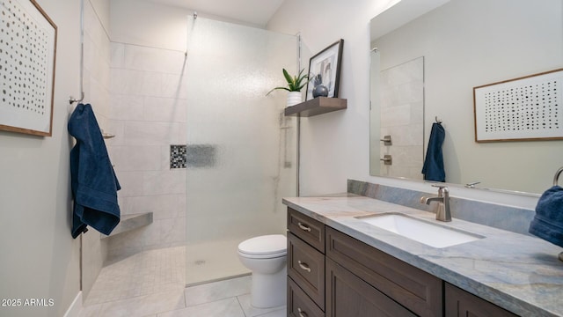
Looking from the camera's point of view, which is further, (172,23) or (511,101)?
(172,23)

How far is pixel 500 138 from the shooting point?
1.04m

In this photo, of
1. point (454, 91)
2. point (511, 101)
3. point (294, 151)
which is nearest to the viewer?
point (511, 101)

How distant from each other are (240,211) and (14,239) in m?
1.49

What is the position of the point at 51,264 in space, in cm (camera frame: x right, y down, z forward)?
(-124, 57, 137)

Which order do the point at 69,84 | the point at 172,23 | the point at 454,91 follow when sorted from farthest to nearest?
the point at 172,23 → the point at 69,84 → the point at 454,91

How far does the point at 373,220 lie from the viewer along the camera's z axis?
1.25m

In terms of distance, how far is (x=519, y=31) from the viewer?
0.98 meters

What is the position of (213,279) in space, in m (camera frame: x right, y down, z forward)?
(-0.62, 1.09, 2.29)

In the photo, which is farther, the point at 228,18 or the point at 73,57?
the point at 228,18

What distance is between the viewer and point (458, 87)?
1192 millimetres

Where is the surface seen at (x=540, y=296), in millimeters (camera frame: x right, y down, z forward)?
(539, 287, 527)

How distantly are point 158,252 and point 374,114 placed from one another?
9.20 ft

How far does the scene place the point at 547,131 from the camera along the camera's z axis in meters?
0.92

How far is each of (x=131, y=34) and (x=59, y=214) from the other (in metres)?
2.27

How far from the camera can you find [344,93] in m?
1.92

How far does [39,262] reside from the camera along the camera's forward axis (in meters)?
1.24

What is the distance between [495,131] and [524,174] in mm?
201

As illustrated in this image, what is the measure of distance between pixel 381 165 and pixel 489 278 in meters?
1.05

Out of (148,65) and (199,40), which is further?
(148,65)

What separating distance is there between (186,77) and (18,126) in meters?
2.26

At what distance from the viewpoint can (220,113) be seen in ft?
7.30

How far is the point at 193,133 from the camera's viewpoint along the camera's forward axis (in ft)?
7.06
